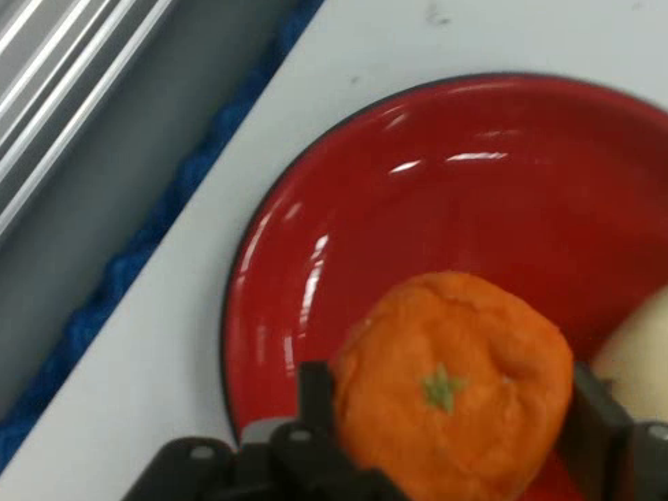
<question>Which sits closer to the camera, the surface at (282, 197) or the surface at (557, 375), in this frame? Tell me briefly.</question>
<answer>Looks like the surface at (557, 375).</answer>
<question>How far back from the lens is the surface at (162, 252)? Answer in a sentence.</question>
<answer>I'd estimate 39.9 centimeters.</answer>
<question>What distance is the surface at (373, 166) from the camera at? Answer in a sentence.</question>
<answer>The surface at (373, 166) sits about 38.7 centimeters away.</answer>
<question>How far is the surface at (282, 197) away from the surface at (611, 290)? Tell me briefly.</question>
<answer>roughly 15.0 centimeters</answer>
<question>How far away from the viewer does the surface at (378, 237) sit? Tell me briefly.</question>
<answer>38.7 centimeters from the camera.</answer>
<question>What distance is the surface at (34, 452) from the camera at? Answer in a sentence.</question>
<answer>I'd estimate 37.3 centimeters.</answer>
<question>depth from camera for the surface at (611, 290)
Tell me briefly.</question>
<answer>37.0 centimeters, roughly.</answer>
